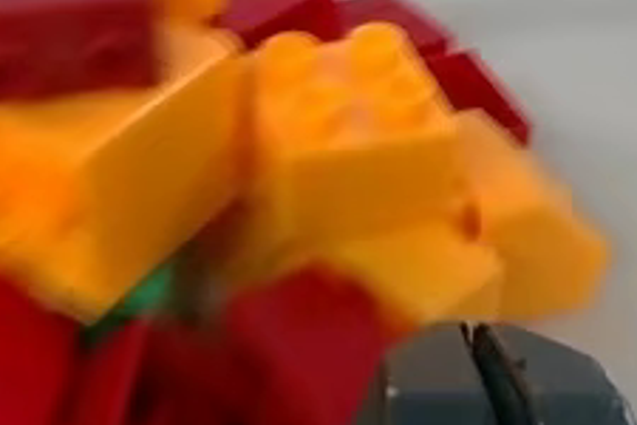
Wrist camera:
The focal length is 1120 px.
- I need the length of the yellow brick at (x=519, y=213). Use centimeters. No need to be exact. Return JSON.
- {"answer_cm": 4}
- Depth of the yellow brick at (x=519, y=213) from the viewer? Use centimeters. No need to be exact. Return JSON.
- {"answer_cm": 20}
